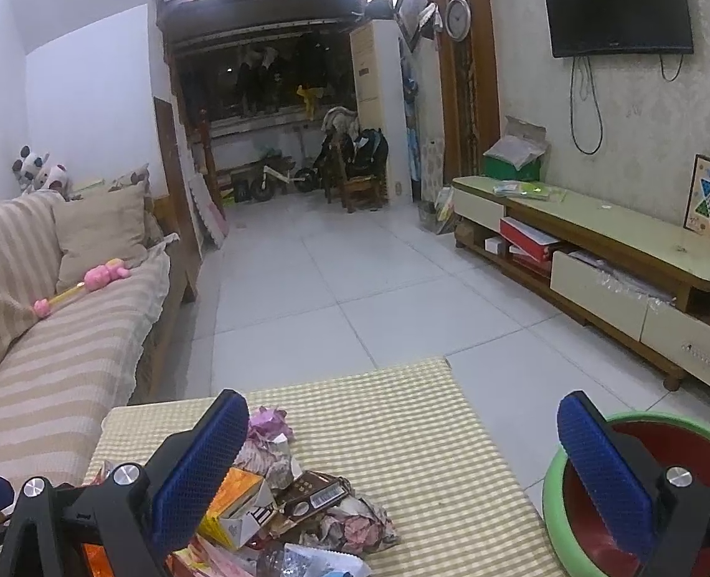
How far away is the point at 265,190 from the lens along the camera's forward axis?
417.0 centimetres

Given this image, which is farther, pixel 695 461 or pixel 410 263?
pixel 410 263

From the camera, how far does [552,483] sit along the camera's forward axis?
0.921ft

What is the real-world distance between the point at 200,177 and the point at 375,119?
1.537 metres

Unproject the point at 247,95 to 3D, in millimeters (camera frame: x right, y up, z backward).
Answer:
(-1292, 2201, -3909)

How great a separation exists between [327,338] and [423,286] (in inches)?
21.34

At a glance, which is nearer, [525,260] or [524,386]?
[524,386]

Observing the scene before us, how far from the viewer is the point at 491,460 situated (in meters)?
0.360

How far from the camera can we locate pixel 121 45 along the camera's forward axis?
1441 millimetres

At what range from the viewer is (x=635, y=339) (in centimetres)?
99.5

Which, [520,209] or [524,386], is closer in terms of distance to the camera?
[524,386]

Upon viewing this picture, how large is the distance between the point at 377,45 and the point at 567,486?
3.235m

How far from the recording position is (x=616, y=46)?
1.015 meters

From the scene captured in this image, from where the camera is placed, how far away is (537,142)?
1.740 meters

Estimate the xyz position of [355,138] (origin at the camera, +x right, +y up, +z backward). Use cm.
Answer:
(-1.9, 124.7, -304.3)

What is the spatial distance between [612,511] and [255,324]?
65.40 inches

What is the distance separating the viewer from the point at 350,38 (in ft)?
9.686

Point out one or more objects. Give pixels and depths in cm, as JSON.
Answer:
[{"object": "low TV cabinet", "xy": [621, 268], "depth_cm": 106.2}]
